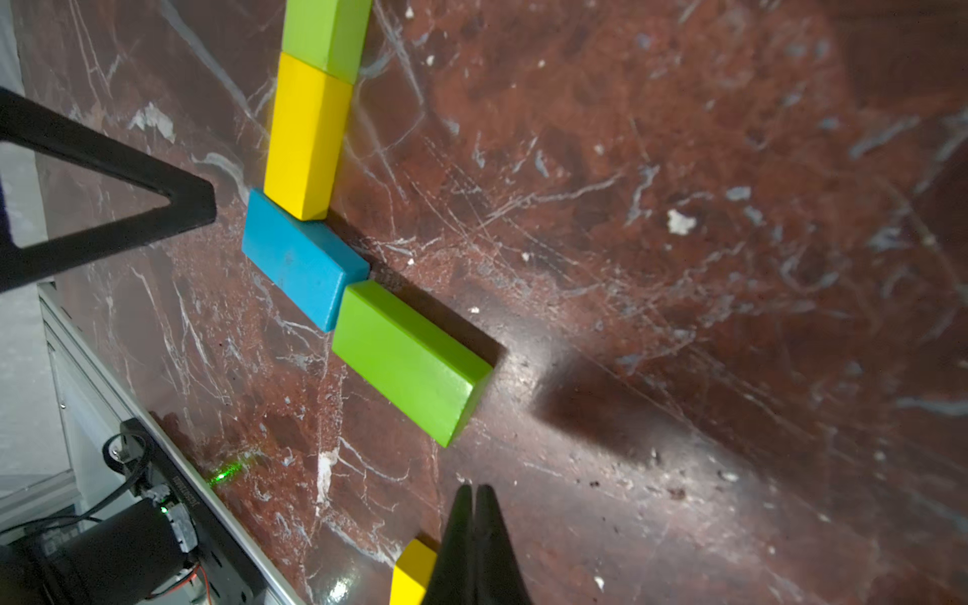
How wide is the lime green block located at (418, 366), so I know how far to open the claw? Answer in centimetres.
3.2cm
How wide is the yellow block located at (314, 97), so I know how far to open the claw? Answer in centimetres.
2.7cm
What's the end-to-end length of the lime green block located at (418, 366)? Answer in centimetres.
6.2cm
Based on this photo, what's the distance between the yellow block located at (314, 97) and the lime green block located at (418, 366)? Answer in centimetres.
9.4cm
